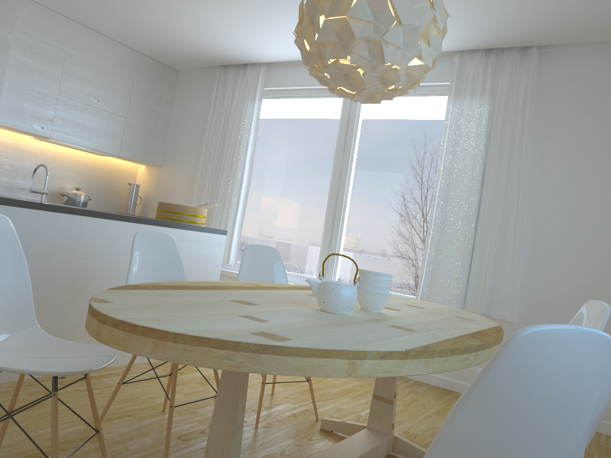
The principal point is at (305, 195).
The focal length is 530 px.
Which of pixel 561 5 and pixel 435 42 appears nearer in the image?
pixel 435 42

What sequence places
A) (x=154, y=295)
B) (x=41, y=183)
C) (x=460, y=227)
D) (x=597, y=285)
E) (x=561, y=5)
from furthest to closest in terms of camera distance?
(x=41, y=183) → (x=460, y=227) → (x=597, y=285) → (x=561, y=5) → (x=154, y=295)

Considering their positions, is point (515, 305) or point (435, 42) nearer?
point (435, 42)

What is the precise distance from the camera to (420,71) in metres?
2.16

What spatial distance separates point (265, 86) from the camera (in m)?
5.50

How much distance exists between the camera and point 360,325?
66.4 inches

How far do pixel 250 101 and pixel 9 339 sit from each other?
400cm

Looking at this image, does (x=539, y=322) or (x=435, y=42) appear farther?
(x=539, y=322)

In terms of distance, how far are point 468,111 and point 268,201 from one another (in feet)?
7.08

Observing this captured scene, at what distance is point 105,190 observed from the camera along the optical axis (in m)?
5.96

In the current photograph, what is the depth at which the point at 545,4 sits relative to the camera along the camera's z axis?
341 cm

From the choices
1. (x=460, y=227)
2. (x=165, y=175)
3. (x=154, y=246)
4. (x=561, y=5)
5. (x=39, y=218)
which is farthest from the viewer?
(x=165, y=175)

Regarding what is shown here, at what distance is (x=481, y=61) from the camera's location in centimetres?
428

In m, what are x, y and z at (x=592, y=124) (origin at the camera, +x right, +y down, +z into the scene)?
(2.09, -0.52, 3.84)

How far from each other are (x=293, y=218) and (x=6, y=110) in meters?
2.73

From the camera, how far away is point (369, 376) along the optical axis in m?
1.30

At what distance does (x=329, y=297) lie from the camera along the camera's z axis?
186cm

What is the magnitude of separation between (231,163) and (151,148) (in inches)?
43.9

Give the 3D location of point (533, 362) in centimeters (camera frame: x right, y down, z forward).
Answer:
(34, 25, 79)

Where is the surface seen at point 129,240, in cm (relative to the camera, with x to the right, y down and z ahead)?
(-112, 28, 335)

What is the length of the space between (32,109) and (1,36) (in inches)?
27.7

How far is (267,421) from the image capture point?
277 centimetres

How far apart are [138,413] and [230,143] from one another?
3.32 metres
